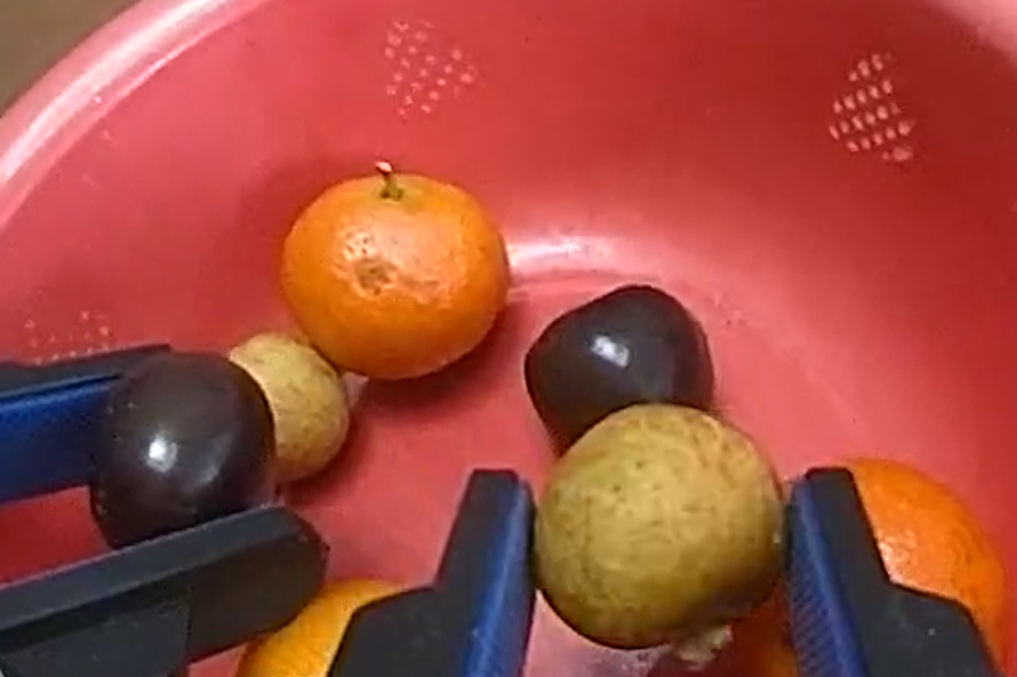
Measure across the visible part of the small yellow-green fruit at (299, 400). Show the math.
True span ≈ 2.3 cm
Endpoints: (273, 333), (326, 468)
Span in the image = sqrt((326 - 273)^2 + (468 - 333)^2) = 145 px
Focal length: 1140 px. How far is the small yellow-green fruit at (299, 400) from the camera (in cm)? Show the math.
Depth = focal length * true span / span in the image = 1140 * 2.3 / 145 = 18.1 cm
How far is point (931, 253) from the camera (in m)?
0.171
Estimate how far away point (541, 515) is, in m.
0.116
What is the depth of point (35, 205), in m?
0.160
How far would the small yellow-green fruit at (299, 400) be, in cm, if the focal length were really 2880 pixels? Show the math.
Depth = focal length * true span / span in the image = 2880 * 2.3 / 145 = 45.7 cm
